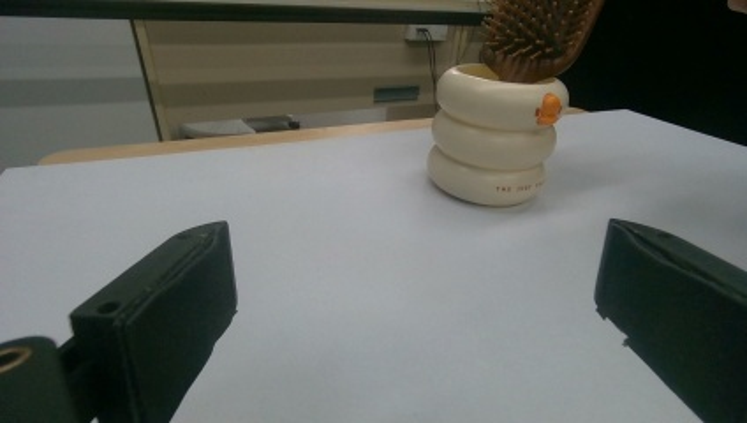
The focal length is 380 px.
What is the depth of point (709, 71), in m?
0.785
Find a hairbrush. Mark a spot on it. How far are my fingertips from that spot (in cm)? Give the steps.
Where the fingertips would meet: at (406, 237), depth ≈ 11.4 cm
Hairbrush: at (538, 29), depth ≈ 28.9 cm
Forward = object depth − fingertip depth = 28.9 − 11.4 = 17.5 cm
Right of the fingertips ≈ 11.5 cm
Down from the fingertips ≈ -14.6 cm
Distance = √(forward² + right² + down²) = √(17.5² + 11.5² + (-14.6)²) = 25.5 cm
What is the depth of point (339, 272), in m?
0.236
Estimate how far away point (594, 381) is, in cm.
17.9
